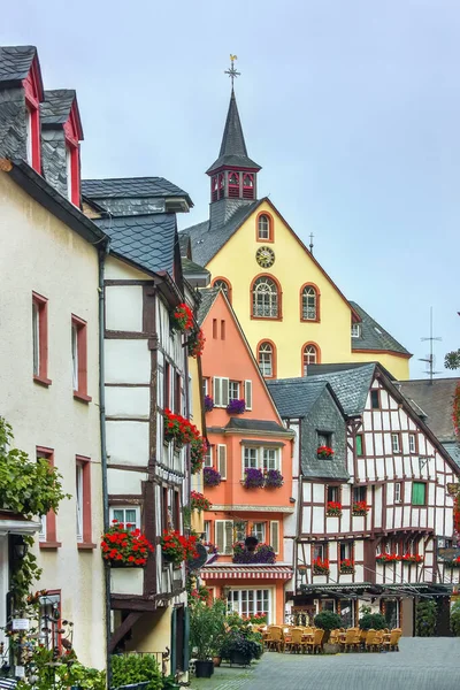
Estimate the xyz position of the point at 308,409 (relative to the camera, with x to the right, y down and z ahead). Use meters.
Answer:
(2.90, 2.39, 59.19)

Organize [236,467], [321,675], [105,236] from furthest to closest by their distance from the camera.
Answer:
[236,467] → [321,675] → [105,236]

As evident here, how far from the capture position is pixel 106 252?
24734mm

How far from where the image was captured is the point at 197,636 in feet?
118

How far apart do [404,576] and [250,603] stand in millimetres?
9274

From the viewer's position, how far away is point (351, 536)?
60.5 metres

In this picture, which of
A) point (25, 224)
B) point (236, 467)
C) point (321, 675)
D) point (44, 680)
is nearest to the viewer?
point (44, 680)

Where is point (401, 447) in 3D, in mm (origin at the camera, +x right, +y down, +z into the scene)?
(6789, 4065, 63594)

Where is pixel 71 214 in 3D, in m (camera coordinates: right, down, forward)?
(-2.14, -1.77, 21.84)

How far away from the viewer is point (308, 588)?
5753cm

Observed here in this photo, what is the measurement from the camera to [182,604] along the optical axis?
31.6 metres

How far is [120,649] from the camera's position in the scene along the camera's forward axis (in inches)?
1088

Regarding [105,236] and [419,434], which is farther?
[419,434]

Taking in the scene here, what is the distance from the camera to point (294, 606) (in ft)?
190

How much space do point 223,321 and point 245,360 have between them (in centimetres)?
207

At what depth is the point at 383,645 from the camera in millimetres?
47812

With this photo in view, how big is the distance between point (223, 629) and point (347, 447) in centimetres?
2405

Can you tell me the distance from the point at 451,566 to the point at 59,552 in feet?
154

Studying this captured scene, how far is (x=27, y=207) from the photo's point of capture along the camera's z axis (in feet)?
65.8

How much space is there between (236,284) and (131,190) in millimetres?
50481

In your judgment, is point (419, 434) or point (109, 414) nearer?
point (109, 414)

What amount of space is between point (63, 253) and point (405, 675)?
18.3 metres
